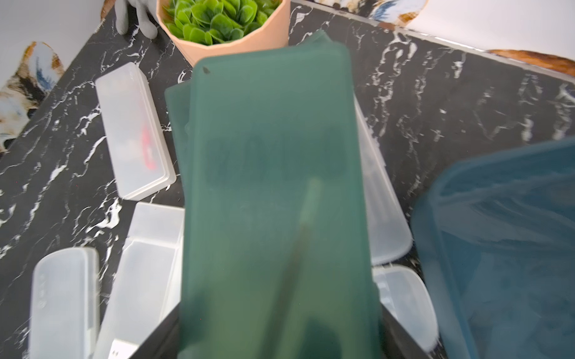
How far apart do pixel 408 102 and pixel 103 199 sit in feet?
1.453

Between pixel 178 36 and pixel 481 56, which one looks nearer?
pixel 178 36

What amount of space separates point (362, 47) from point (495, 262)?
1.003ft

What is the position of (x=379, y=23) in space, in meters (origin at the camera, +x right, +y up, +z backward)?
(0.143, 0.227, -0.335)

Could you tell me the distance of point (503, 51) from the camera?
317mm

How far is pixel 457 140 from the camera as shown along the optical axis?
0.278m

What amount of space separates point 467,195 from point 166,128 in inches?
15.76

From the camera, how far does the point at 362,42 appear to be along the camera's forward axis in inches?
12.80

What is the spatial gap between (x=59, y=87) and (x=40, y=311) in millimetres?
323

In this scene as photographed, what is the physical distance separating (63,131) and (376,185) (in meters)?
0.473

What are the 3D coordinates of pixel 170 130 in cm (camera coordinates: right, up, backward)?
(-17.4, 6.7, -30.7)

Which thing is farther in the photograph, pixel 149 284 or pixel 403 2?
pixel 403 2

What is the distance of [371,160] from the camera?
0.897 feet

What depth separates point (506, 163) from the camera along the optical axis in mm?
201

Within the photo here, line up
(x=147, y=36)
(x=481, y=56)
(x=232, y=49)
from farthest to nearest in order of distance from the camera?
(x=147, y=36) > (x=481, y=56) > (x=232, y=49)

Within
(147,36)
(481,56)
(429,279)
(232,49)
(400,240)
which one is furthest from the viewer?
(147,36)

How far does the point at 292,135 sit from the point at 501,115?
0.348 m

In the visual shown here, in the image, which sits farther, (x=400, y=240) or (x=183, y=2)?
(x=400, y=240)

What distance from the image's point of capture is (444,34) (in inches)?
12.81

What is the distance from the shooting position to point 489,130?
28.0cm

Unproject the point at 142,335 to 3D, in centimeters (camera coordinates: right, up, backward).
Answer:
(-16.8, -16.8, -23.7)

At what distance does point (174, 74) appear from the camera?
332mm

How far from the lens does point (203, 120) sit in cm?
8.4
